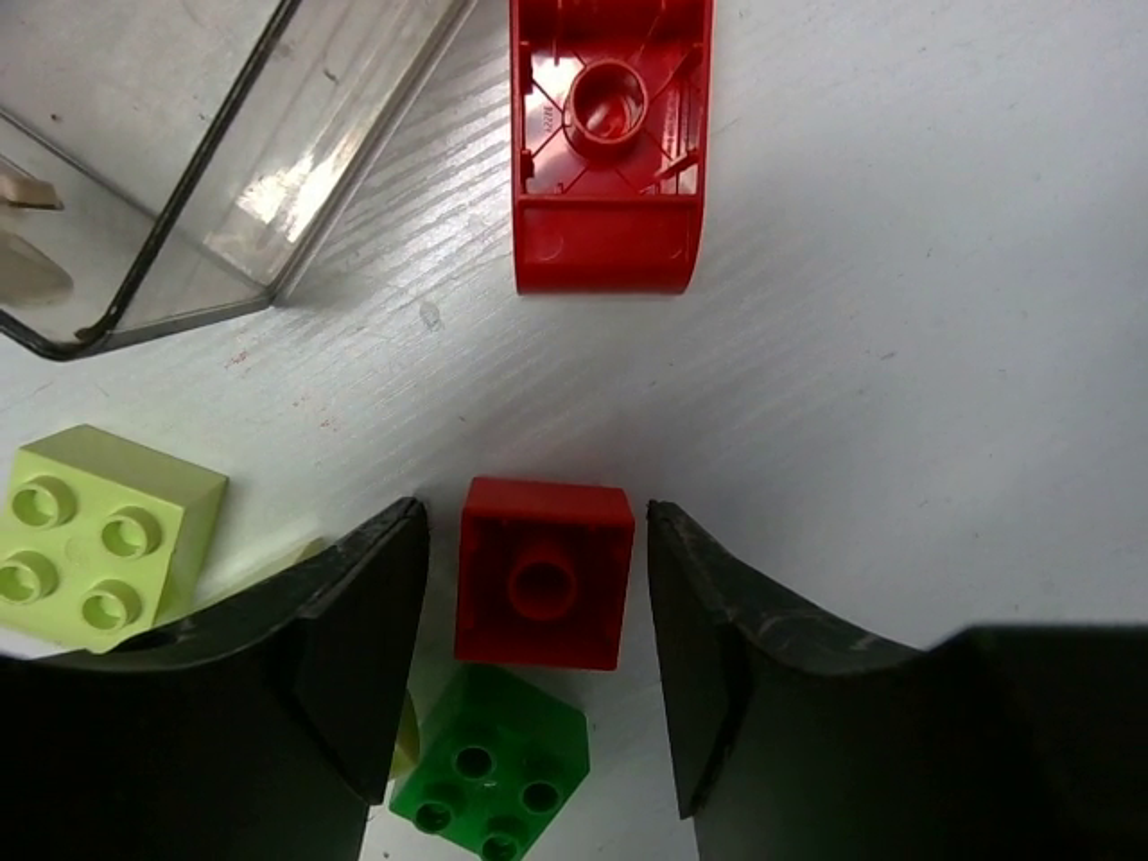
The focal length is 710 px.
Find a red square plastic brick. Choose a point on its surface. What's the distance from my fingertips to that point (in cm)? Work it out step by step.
Where the fingertips would meet: at (535, 516), depth ≈ 14.9 cm
Red square plastic brick: at (544, 547), depth ≈ 13.4 cm
Forward = object depth − fingertip depth = 13.4 − 14.9 = -1.5 cm
Right of the fingertips ≈ 0.2 cm
Down from the fingertips ≈ 0.4 cm
Distance = √(forward² + right² + down²) = √((-1.5)² + 0.2² + 0.4²) = 1.6 cm
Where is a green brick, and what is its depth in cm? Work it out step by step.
Pixel: (504, 763)
Opposite edges: (424, 729), (563, 804)
Apparent size = √((563 − 424)² + (804 − 729)²) = 158 px
Real size ≈ 3.3 cm
Distance = focal length × real size ÷ apparent size = 710 × 3.3 ÷ 158 = 14.8 cm
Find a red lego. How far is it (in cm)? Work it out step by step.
Pixel: (607, 72)
Opposite edges: (513, 147), (705, 147)
Apparent size = 705 − 513 = 192 px
Real size ≈ 3.1 cm
Distance = focal length × real size ÷ apparent size = 710 × 3.1 ÷ 192 = 11.5 cm
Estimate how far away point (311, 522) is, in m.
0.15
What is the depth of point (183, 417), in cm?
14.5
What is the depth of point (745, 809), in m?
0.07
